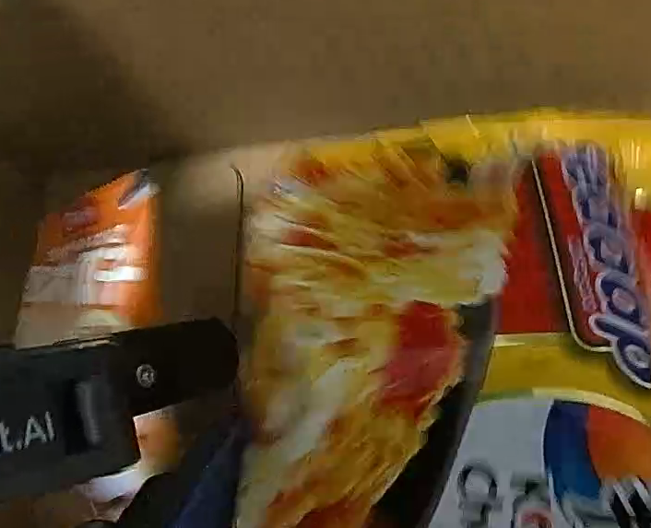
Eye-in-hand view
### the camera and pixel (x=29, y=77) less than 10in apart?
Yes.

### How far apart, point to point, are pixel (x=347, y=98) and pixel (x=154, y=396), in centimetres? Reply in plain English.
The straight-line distance between pixel (x=347, y=98) and pixel (x=154, y=396) is 10.0cm.

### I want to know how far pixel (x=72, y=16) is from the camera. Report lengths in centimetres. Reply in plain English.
Along the camera's viewing axis, pixel (x=72, y=16) is 12.8cm out.

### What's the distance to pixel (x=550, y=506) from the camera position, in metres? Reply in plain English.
Pixel (x=550, y=506) lies at roughly 0.080m from the camera.

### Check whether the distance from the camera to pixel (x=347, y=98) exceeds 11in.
No.

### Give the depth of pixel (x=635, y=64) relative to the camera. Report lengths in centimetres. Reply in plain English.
From where the picture was taken, pixel (x=635, y=64) is about 12.5cm away.

